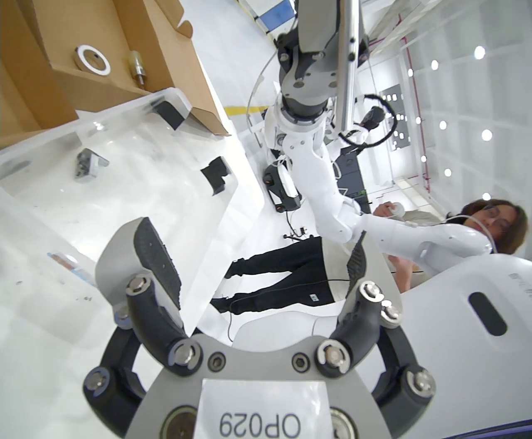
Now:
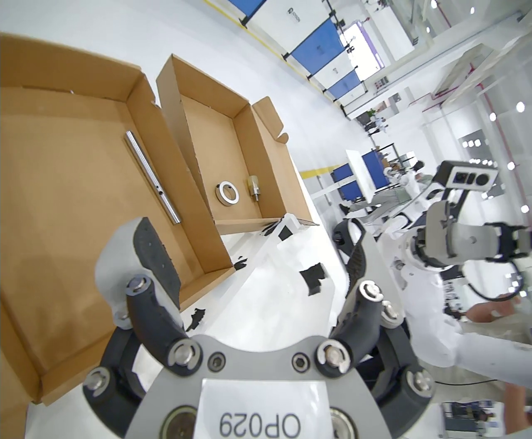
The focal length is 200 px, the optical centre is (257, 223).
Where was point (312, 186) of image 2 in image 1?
[241, 124]
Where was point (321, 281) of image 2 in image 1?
[224, 178]
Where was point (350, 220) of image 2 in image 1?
[279, 162]
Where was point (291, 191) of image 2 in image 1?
[195, 91]
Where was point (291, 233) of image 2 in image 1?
[181, 116]
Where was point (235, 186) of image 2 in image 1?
[106, 57]
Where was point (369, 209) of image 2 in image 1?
hidden
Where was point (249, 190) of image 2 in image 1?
[130, 70]
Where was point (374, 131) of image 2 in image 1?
hidden
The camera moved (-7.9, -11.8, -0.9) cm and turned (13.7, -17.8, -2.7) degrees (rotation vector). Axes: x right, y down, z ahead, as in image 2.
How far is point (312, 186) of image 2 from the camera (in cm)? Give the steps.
Match in image 1: (241, 124)
Lens distortion: small
Without the rotation = (241, 124) rotated by (-13.7, 17.8, 2.7) degrees = (306, 178)
Disparity in y = 178 - 186 = -8 px, too small to triangulate
Estimated depth ≈ 281.4 cm
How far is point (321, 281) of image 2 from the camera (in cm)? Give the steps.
Match in image 1: (224, 178)
Lens distortion: small
Without the rotation = (224, 178) rotated by (-13.7, 17.8, 2.7) degrees = (288, 227)
Disparity in y = 227 - 281 = -54 px
Pixels from centre = 227 - 223 = 4 px
Depth = (focal length * move down - pixels from centre * move ahead) / disparity = (200 * (-11.8) - 4 * (-0.9)) / (-54) = (-2360 - (-3.6)) / (-54) = -2356.4 / (-54) = 43.6 cm
